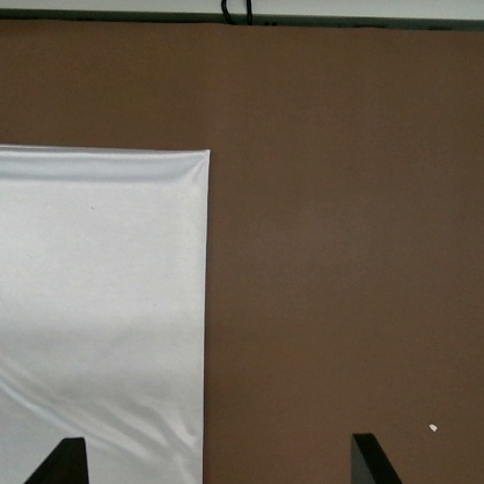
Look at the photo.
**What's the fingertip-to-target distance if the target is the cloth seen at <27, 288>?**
around 44.6cm

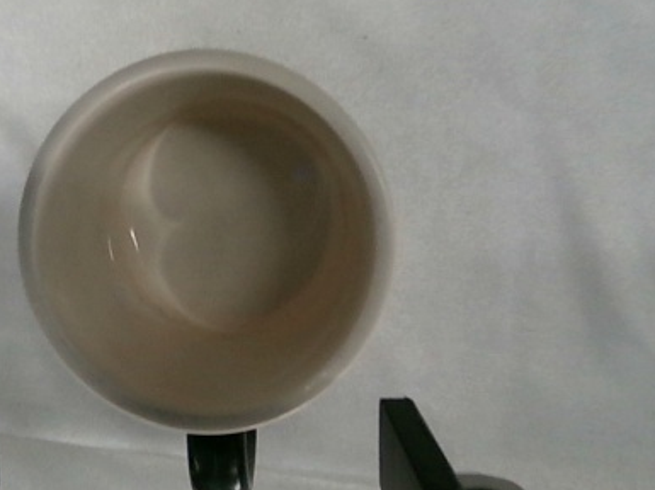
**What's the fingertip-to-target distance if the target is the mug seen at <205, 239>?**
around 9.5cm

